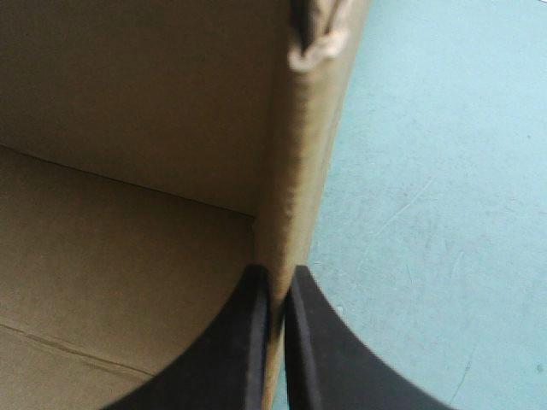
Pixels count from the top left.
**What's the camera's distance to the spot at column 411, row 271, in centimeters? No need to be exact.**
In this image, the depth of the spot at column 411, row 271 is roughly 24 cm.

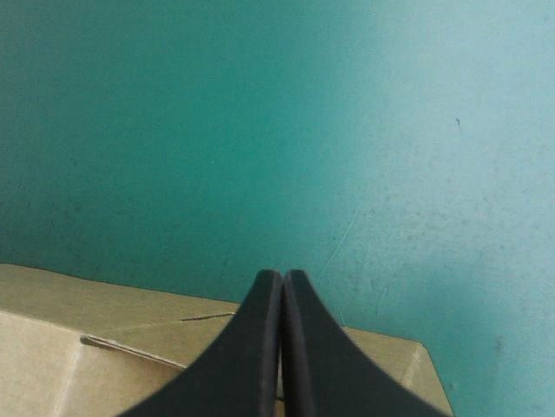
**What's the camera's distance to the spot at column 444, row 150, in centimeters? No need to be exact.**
In this image, the depth of the spot at column 444, row 150 is roughly 30 cm.

